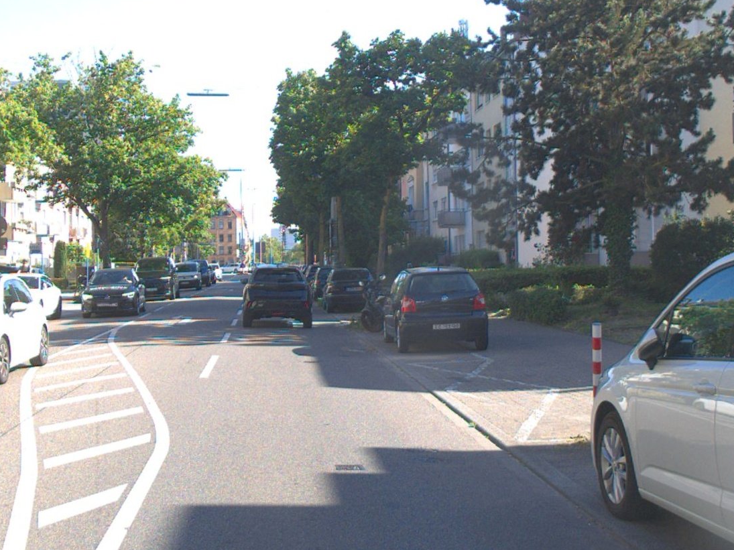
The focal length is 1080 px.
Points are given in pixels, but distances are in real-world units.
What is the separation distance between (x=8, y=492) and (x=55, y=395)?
218 inches

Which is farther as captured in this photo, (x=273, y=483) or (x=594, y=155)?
(x=594, y=155)

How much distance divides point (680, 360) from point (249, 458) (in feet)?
12.8

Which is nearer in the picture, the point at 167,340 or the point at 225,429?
the point at 225,429

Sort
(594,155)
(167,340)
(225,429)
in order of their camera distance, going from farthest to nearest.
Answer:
(594,155)
(167,340)
(225,429)

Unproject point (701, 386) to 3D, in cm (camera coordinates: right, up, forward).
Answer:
(168, -54, 558)

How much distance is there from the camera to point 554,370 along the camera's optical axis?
15.4 meters

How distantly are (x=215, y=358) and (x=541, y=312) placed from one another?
33.8 feet

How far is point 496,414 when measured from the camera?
11.3 meters

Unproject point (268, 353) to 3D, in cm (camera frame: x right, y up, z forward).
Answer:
(-172, -131, 1888)

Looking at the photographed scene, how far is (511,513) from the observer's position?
6951 millimetres

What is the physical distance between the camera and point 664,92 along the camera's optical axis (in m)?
26.0

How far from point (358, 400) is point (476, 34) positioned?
684 inches

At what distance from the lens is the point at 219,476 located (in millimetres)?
8047

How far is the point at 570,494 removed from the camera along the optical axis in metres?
7.59

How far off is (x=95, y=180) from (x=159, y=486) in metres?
45.7

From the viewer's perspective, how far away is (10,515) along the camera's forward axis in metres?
6.58

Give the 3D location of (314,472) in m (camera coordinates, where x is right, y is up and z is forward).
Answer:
(-0.40, -1.41, 8.12)

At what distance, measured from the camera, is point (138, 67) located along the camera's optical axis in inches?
2114

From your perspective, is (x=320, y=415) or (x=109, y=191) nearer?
(x=320, y=415)

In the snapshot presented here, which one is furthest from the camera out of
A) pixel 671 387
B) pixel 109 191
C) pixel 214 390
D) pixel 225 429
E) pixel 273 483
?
pixel 109 191

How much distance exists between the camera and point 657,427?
20.0 feet

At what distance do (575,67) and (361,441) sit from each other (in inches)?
705
